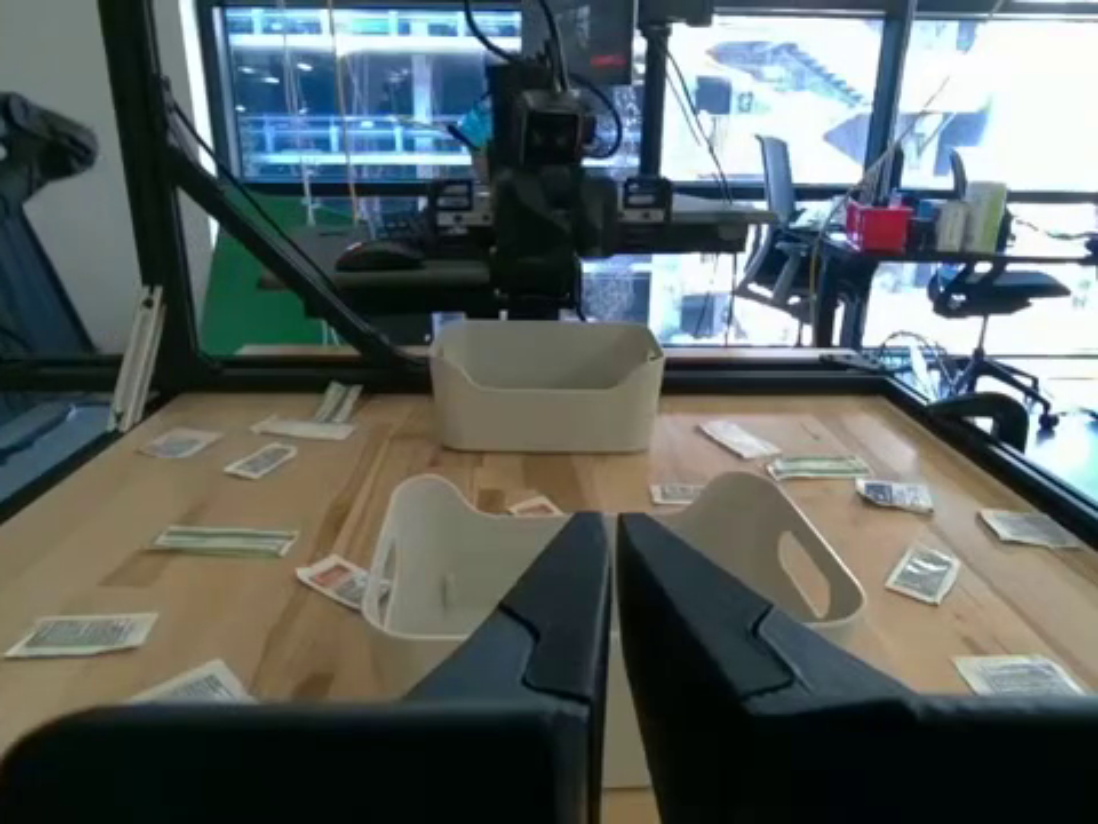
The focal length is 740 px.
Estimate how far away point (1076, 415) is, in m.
3.363
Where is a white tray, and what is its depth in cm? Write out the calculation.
Pixel: (543, 408)
Endpoints: (433, 386), (659, 386)
Span in the image = 659 - 433 = 226 px
Real span ~ 18.3 cm
Distance from the camera = focal length * real span / span in the image = 740 * 18.3 / 226 = 59.9 cm
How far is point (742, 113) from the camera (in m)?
3.492
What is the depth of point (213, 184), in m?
0.705
